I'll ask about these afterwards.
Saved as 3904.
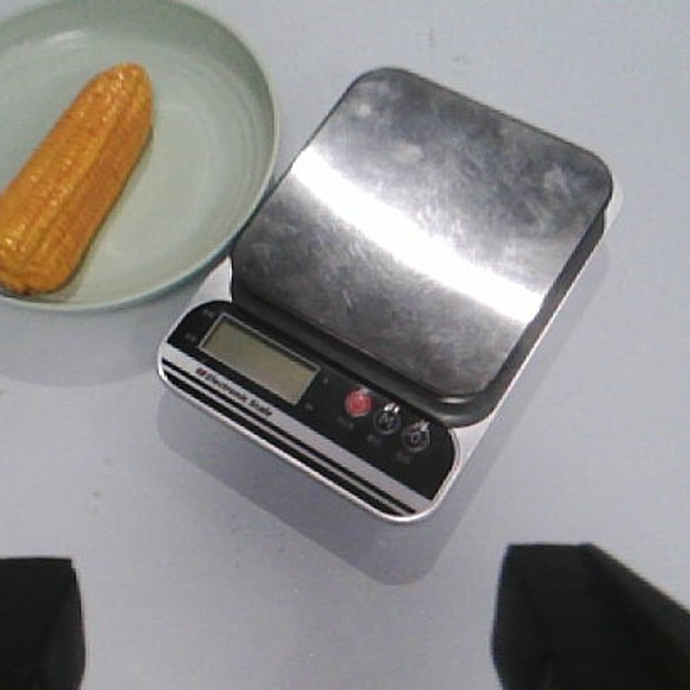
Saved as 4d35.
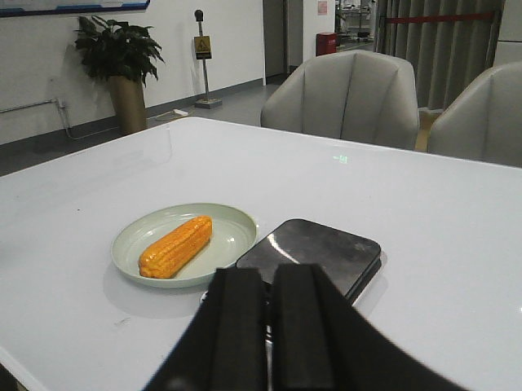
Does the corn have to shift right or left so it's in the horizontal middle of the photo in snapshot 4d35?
Right
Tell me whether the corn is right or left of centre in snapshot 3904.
Left
